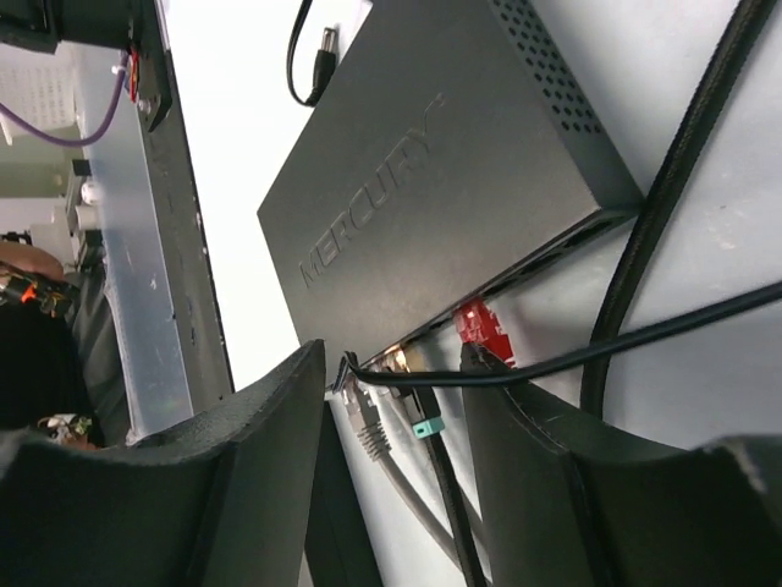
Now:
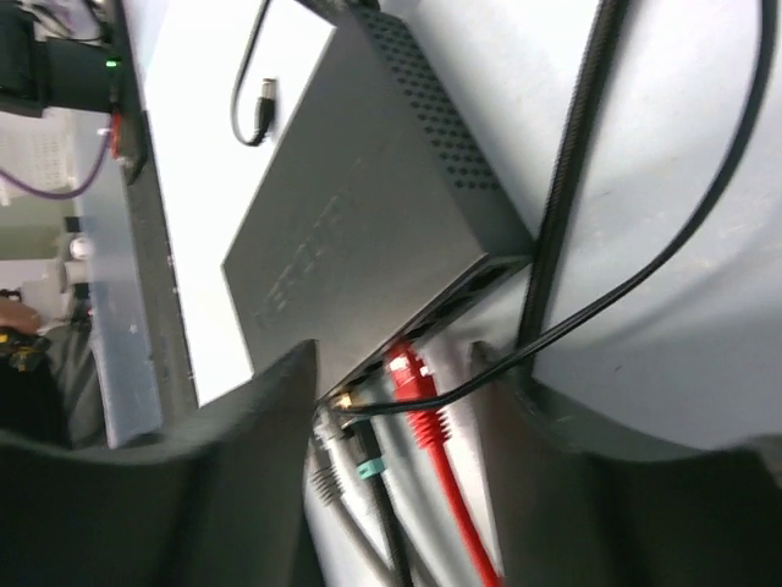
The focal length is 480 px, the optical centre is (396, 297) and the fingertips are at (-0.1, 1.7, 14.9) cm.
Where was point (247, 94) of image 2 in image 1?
[304, 43]
